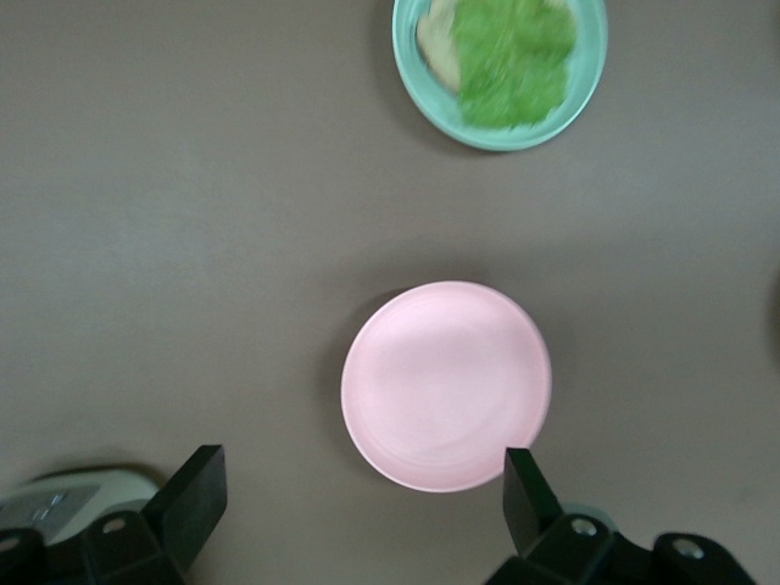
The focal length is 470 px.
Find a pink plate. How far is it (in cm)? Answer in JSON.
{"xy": [445, 383], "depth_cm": 45.7}
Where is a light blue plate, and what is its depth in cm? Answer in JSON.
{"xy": [432, 98], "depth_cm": 41.9}
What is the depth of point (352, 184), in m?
0.428
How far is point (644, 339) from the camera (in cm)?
48.9
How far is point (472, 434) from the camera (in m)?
0.465
